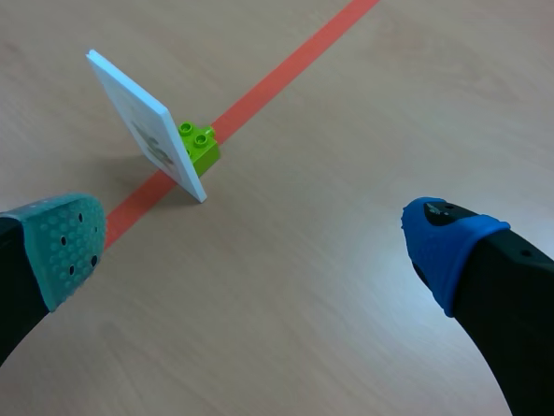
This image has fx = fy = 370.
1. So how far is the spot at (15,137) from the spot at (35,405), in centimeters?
Roughly 20.5 cm.
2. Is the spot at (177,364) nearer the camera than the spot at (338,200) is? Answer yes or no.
Yes.
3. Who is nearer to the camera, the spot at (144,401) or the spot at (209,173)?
The spot at (144,401).
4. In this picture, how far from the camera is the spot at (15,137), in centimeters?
Roughly 30.2 cm.
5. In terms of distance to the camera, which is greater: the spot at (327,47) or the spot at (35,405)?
The spot at (327,47).
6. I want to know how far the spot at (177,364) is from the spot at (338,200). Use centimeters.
Roughly 15.2 cm.
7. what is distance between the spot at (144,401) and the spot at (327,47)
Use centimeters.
Roughly 30.7 cm.
